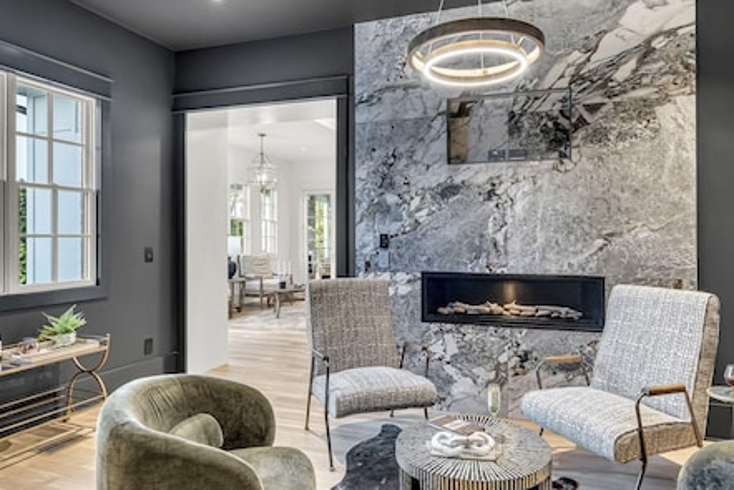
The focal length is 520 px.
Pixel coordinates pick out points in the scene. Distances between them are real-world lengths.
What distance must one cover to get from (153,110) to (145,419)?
11.3ft

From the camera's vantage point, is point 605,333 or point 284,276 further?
point 284,276

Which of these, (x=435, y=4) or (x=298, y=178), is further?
(x=298, y=178)

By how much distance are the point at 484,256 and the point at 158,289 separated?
9.43ft

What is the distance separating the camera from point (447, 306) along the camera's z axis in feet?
13.1

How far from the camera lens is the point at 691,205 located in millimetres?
3283

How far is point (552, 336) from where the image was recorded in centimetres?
362

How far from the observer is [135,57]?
4453 millimetres

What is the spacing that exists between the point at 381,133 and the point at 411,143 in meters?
0.26

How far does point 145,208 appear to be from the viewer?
4.59 metres

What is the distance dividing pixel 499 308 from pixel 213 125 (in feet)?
10.6

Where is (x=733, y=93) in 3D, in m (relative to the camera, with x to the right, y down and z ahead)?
(2.35, -0.97, 3.21)

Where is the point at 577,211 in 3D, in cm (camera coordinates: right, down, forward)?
(147, -23, 356)

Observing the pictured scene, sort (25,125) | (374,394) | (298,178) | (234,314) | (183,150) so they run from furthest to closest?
1. (298,178)
2. (234,314)
3. (183,150)
4. (25,125)
5. (374,394)

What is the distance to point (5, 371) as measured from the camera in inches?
119

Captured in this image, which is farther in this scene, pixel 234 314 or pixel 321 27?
pixel 234 314

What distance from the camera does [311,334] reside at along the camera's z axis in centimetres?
353

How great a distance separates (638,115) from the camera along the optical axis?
339 centimetres

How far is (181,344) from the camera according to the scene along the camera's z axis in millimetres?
4845

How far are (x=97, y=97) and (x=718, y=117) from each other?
445cm

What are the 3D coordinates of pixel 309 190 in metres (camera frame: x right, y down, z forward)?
(-1.22, -1.19, 11.32)

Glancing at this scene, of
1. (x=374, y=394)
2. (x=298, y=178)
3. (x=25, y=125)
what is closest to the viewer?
(x=374, y=394)

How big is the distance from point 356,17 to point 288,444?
3142mm
